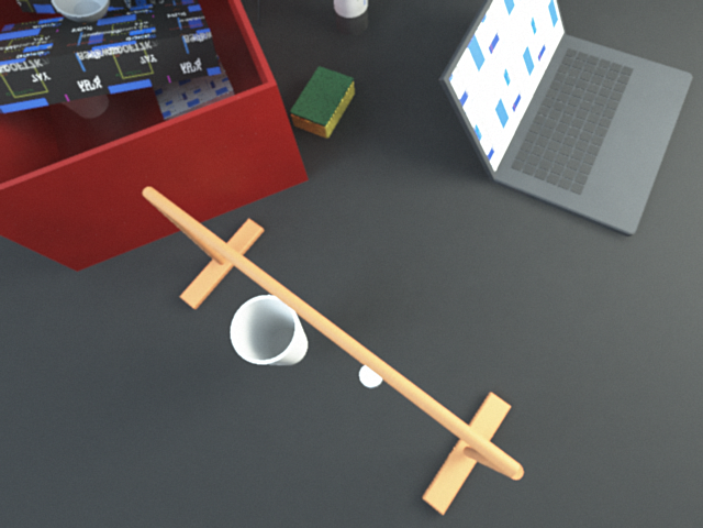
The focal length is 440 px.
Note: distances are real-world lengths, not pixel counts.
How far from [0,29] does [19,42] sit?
0.20 metres

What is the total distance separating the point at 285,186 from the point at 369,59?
29.6cm

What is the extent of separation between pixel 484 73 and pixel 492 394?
442 mm

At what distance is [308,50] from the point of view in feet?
2.68

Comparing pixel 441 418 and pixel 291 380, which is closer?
pixel 441 418

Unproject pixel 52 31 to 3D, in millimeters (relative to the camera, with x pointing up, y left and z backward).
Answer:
(350, 451, -656)

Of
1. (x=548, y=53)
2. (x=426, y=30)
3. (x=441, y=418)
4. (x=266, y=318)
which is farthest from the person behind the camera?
(x=426, y=30)

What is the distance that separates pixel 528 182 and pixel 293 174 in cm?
36.8

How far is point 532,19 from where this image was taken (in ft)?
2.22

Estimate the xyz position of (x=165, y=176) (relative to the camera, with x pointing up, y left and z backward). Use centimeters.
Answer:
(11.7, 24.9, -58.2)

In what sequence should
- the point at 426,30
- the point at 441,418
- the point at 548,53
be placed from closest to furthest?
1. the point at 441,418
2. the point at 548,53
3. the point at 426,30

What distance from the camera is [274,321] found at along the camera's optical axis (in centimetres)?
54.2

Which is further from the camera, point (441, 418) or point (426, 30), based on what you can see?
point (426, 30)

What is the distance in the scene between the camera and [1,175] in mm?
599

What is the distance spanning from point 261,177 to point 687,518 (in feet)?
2.34

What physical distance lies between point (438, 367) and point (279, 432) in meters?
0.24

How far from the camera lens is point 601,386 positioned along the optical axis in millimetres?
582

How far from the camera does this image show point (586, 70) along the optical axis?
73.7 centimetres

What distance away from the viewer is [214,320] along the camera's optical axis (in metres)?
0.66

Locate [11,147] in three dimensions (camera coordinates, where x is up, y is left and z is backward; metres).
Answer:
(0.172, 0.505, -0.646)

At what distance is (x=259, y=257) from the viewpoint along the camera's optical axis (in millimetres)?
683

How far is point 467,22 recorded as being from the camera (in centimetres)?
80.8

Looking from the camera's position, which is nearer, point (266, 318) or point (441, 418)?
point (441, 418)
